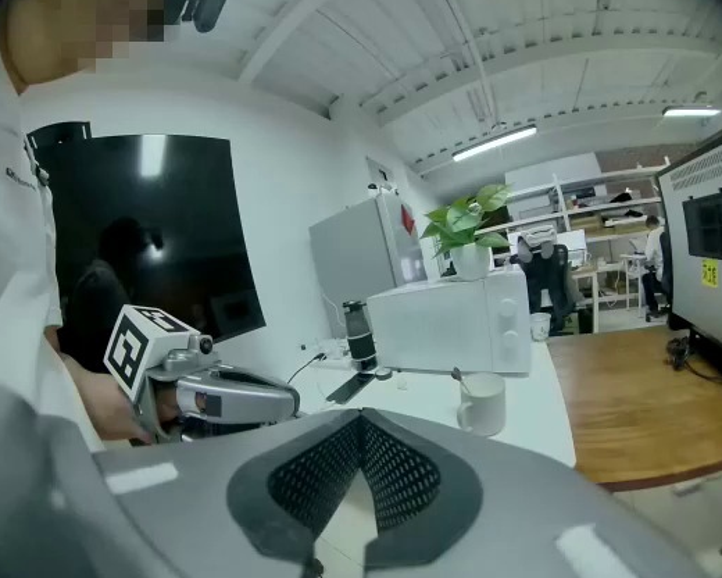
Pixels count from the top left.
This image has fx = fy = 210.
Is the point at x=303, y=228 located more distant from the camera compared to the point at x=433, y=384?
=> yes
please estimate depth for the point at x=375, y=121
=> approximately 210.8 centimetres
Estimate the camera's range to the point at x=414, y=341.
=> approximately 59.2 centimetres
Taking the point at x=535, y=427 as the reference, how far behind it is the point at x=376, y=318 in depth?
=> approximately 40.5 centimetres
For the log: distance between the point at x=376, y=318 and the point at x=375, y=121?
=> approximately 249.4 centimetres
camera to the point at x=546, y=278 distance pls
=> approximately 146.1 centimetres
